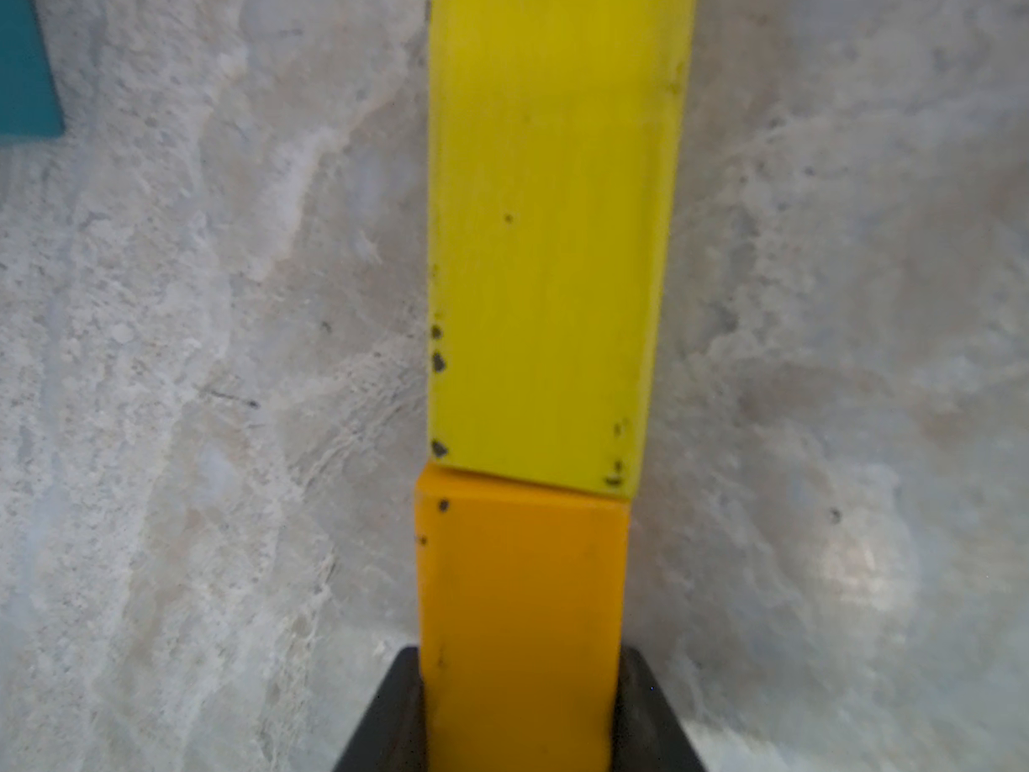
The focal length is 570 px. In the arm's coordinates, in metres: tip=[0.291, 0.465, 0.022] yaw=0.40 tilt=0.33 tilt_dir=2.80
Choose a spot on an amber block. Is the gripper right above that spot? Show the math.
Amber block: at (520, 579)
Going straight down, the gripper lands at: (528, 679)
Error right in the picture ≈ 0.003 m
Error up in the picture ≈ 0.027 m
Picture right, in the arm's axes = (cos(yaw), sin(yaw)) = (cos(0.40), sin(0.40)) = (0.921, 0.389)
Picture up, in the arm's axes = (-sin(yaw), cos(yaw)) = (-0.389, 0.921)
Move = error right × picture right + error up × picture up = 0.003 × (0.921, 0.389) + 0.027 × (-0.389, 0.921) = (-0.008, 0.026) m
New position = tip + move = (0.291, 0.465) + (-0.008, 0.026) = (0.283, 0.491) m
Length of the move = √((-0.008)² + 0.026²) = 0.027 m
Lined up (within 0.02 m)? 0.027 ≥ 0.02, so no
